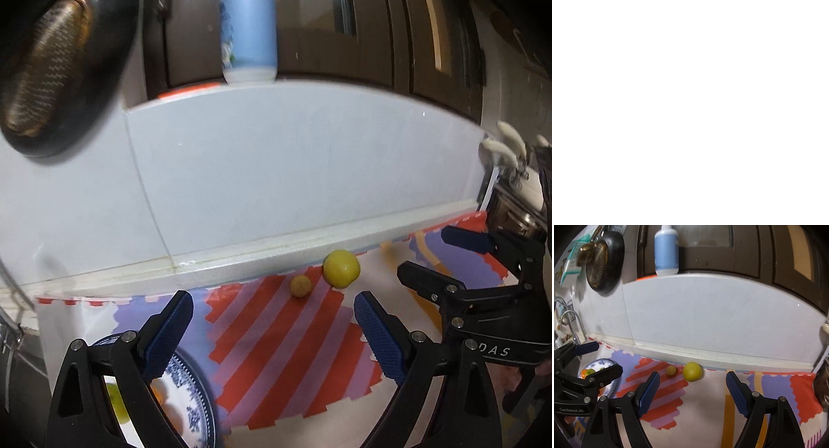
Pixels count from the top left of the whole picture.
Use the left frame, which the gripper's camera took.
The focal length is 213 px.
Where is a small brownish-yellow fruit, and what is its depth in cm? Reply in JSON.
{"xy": [300, 286], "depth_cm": 26.0}
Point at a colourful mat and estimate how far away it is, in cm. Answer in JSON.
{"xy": [283, 344], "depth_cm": 21.5}
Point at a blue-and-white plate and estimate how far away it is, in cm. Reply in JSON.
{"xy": [193, 406], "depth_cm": 14.5}
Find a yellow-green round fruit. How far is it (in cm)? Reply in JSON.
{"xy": [341, 269], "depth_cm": 25.3}
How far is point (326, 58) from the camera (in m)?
0.209
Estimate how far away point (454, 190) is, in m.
0.323
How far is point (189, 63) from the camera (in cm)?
17.8
